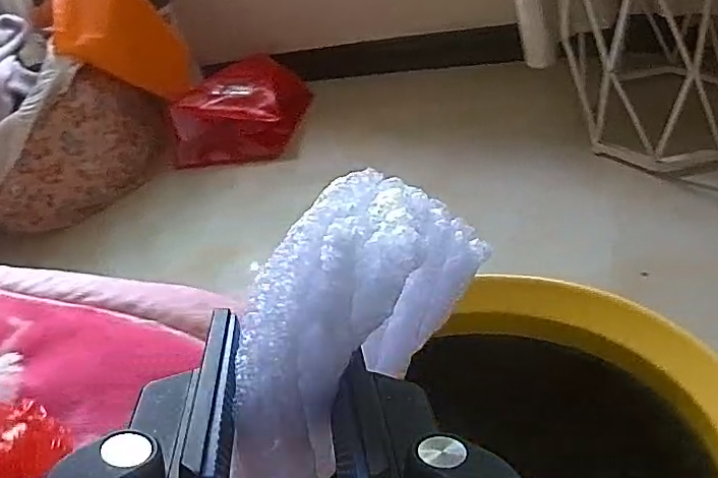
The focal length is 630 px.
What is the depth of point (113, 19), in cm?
146.8
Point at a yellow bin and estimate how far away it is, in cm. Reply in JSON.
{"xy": [600, 324], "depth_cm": 22.3}
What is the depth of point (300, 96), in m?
1.600
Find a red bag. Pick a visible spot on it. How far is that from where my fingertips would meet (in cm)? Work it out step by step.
Where the fingertips would meet: at (289, 349), depth ≈ 12.9 cm
Red bag: at (244, 113), depth ≈ 148.1 cm
Forward = object depth - fingertip depth = 148.1 - 12.9 = 135.2 cm
Right of the fingertips ≈ -9.5 cm
Down from the fingertips ≈ -18.9 cm
Total distance = √(forward² + right² + down²) = √(135.2² + (-9.5)² + (-18.9)²) = 136.8 cm
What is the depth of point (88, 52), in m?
1.441
